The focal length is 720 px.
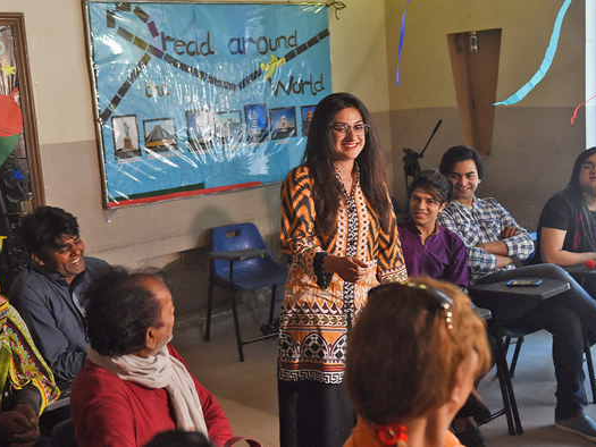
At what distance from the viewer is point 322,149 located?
2.51 m

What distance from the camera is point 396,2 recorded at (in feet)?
18.3

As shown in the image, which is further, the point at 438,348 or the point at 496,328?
the point at 496,328

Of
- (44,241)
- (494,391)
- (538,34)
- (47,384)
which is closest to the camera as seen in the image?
(47,384)

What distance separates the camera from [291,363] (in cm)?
251

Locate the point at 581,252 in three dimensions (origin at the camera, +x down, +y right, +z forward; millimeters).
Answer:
(155, 1515, 3849)

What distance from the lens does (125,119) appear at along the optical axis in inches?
172

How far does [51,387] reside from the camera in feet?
7.96

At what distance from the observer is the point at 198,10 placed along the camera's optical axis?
4628mm

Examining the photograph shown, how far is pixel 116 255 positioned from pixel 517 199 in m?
2.81

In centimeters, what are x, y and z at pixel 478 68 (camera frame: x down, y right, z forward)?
(-115, 134, 535)

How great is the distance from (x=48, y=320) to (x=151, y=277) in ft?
3.81

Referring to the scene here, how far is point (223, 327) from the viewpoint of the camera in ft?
16.4

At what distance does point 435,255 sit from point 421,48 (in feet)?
8.62

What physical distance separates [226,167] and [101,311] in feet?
10.7

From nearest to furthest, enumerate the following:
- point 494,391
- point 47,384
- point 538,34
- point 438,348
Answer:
point 438,348, point 47,384, point 494,391, point 538,34

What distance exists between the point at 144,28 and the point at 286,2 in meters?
1.18

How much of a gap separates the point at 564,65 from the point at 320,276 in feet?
10.2

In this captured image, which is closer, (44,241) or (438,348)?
(438,348)

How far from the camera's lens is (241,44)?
4863mm

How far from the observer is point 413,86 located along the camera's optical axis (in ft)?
18.4

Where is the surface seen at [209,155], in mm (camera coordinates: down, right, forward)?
(-449, -588, 4789)

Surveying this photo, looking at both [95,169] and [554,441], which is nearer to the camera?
[554,441]
